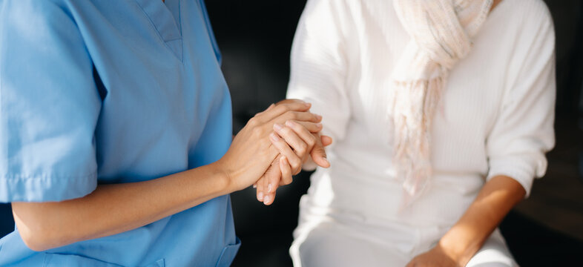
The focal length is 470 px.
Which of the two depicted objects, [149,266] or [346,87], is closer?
[149,266]

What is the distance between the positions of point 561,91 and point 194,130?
16.6ft

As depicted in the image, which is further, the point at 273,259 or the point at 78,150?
the point at 273,259

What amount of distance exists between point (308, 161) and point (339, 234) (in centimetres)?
25

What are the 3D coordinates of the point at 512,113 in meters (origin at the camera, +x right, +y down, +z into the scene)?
(0.60, -0.05, 1.27)

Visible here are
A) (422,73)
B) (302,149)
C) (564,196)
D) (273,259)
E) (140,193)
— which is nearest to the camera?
(140,193)

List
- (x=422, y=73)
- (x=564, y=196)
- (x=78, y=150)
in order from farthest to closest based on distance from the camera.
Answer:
(x=564, y=196) → (x=422, y=73) → (x=78, y=150)

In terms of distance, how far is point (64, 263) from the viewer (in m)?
0.78

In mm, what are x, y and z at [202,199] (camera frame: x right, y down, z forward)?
(-167, 123, 878)

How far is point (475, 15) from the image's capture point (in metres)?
1.22

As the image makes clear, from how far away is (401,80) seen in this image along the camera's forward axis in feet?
4.02

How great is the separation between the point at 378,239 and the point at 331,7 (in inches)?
25.1

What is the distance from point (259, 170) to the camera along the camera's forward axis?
0.94 metres

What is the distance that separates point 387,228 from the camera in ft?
4.18

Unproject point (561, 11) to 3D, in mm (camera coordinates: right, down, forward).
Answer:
(2825, -1278, 4891)

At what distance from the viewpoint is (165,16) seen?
87cm

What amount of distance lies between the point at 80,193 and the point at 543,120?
1156 mm

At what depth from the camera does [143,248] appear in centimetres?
85

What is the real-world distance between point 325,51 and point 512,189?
62cm

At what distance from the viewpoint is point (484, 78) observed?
1272 mm

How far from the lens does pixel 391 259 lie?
121 centimetres

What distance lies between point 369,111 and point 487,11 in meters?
0.40

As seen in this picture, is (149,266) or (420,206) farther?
(420,206)
